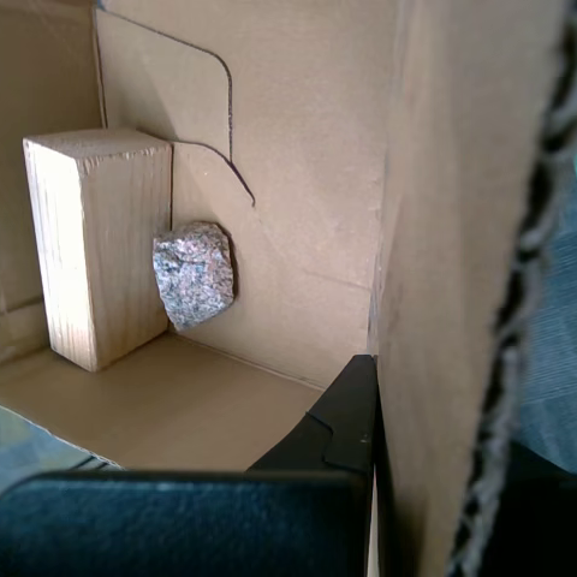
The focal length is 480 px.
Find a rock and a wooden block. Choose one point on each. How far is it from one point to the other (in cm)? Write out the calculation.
Rock: pixel (192, 275), depth: about 24.8 cm
Wooden block: pixel (93, 239), depth: about 22.1 cm
Gap in the image plane: about 4.2 cm
Depth gap = 24.8 - 22.1 = 2.7 cm
Total distance = sqrt(gap in the image plane^2 + depth gap^2) = sqrt(4.2^2 + 2.7^2) = 5.0 cm
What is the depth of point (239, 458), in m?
0.23
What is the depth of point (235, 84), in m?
0.22
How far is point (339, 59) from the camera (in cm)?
19.7
